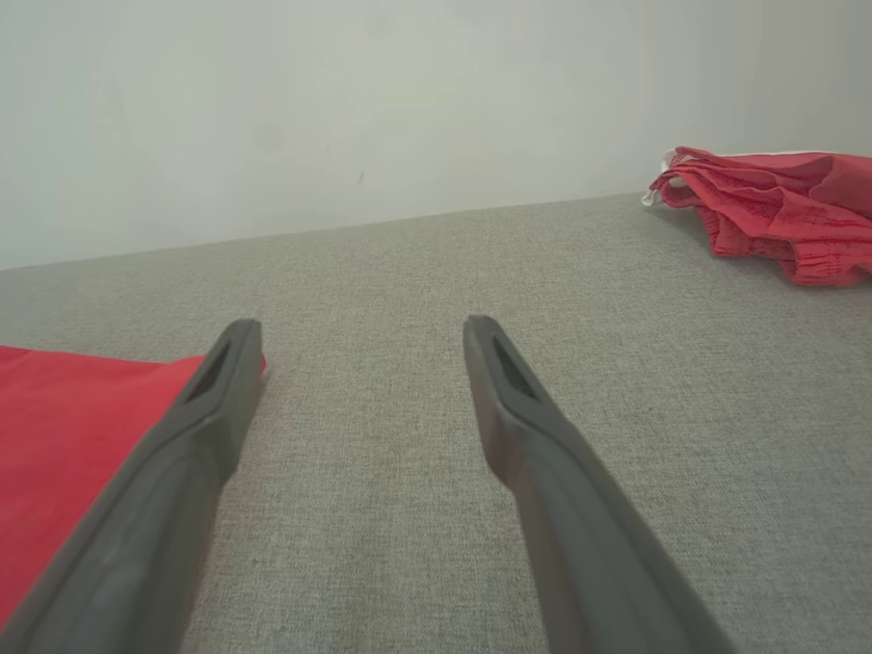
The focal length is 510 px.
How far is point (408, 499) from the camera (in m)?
0.199
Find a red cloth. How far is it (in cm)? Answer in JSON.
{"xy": [829, 213], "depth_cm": 25.5}
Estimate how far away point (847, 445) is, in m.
0.188
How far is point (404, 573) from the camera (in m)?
0.176
